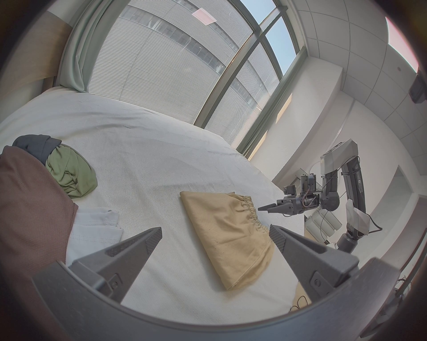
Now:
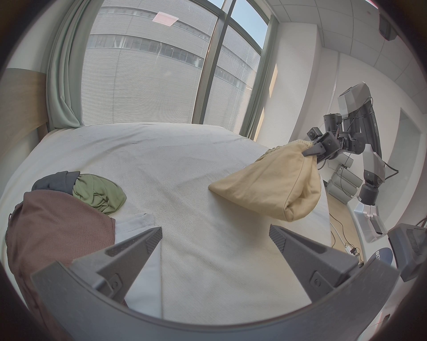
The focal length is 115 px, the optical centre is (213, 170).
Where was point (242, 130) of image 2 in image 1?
[240, 146]
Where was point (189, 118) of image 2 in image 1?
[193, 119]
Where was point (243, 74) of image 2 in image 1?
[257, 94]
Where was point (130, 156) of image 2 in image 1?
[118, 140]
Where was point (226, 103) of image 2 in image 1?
[233, 115]
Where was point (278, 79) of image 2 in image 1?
[288, 108]
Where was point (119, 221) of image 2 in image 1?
[82, 210]
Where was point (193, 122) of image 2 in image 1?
[195, 124]
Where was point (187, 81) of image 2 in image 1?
[202, 82]
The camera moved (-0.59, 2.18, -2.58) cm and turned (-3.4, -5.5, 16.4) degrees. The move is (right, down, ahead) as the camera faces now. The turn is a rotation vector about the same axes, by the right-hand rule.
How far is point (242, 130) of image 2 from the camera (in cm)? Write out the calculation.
Match in image 1: (240, 146)
Lens distortion: small
Without the rotation = (240, 146) rotated by (3.4, 5.5, -16.4) degrees = (243, 130)
Disparity in x = 243 − 242 = 1 px, too small to triangulate
Estimated depth ≈ 200.6 cm
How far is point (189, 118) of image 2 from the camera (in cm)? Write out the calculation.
Match in image 1: (193, 119)
Lens distortion: small
Without the rotation = (193, 119) rotated by (3.4, 5.5, -16.4) degrees = (189, 118)
Disparity in x = 189 − 189 = 0 px, too small to triangulate
Estimated depth ≈ 144.7 cm
